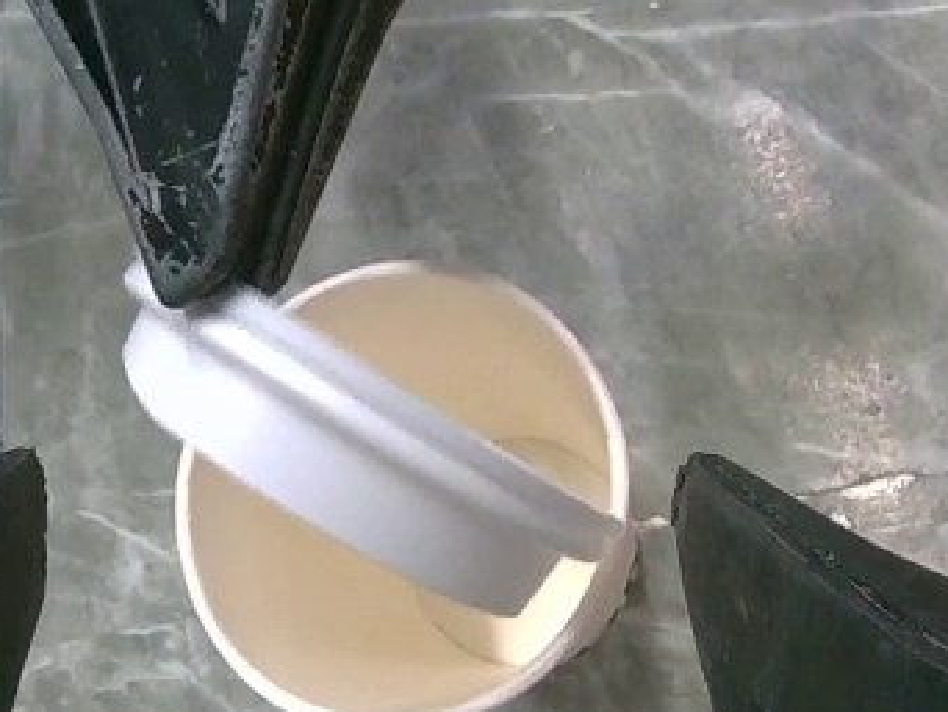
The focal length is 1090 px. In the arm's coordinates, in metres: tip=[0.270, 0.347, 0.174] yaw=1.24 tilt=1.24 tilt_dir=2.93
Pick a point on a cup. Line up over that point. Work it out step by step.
Cup: at (303, 588)
Where the gripper would land: (361, 481)
Gap right in the image ≈ -0.046 m
Gap up in the image ≈ -0.004 m
Image right, in the arm's axes = (cos(yaw), sin(yaw)) = (cos(1.24), sin(1.24)) = (0.325, 0.946)
Image up, in the arm's axes = (-sin(yaw), cos(yaw)) = (-0.946, 0.325)
Move = gap right × image right + gap up × image up = -0.046 × (0.325, 0.946) + (-0.004) × (-0.946, 0.325) = (-0.011, -0.045) m
Goal = tip + move = (0.270, 0.347) + (-0.011, -0.045) = (0.259, 0.302) m
Length of the move = √((-0.011)² + (-0.045)²) = 0.046 m
Lined up before the move (within 0.02 m)? 0.046 ≥ 0.02, so no
